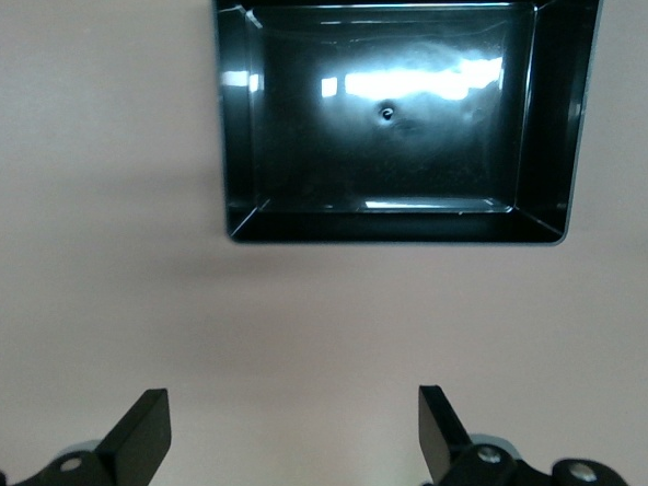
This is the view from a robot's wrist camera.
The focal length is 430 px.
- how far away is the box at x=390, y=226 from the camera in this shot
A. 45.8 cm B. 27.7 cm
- A. 45.8 cm
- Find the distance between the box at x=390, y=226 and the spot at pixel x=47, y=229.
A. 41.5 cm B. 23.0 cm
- A. 41.5 cm
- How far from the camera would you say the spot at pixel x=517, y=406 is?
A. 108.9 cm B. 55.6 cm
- B. 55.6 cm
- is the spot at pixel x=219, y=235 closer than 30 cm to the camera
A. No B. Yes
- A. No
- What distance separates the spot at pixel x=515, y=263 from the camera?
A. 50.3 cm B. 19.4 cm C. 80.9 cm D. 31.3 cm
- A. 50.3 cm
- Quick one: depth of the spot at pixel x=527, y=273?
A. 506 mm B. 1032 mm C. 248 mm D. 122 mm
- A. 506 mm
